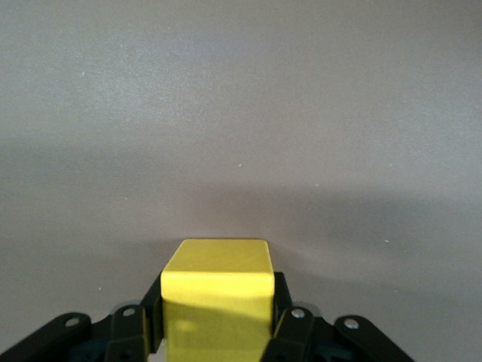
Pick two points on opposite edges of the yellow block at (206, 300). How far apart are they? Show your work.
True span ~ 4.6 cm
Edge pixels: (163, 300), (272, 300)
Span in pixels = 272 - 163 = 109 px
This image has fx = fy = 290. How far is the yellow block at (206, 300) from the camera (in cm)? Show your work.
Depth = focal length * true span / span in pixels = 290 * 4.6 / 109 = 12.2 cm
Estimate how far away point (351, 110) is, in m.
0.162
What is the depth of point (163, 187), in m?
0.170
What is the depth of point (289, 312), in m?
0.114
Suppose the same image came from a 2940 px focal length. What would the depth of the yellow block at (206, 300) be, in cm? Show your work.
Depth = focal length * true span / span in pixels = 2940 * 4.6 / 109 = 124.1 cm
